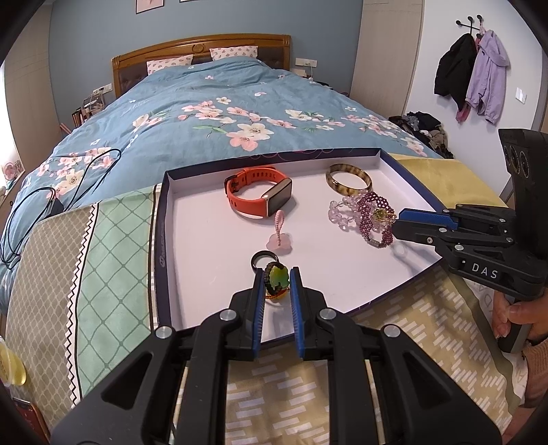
open gripper how much for the orange smartwatch @ column 278, row 195?
Answer: 6.4 cm
Pick the farther one: the pink charm @ column 278, row 243 or the blue floral duvet @ column 233, row 107.
Answer: the blue floral duvet
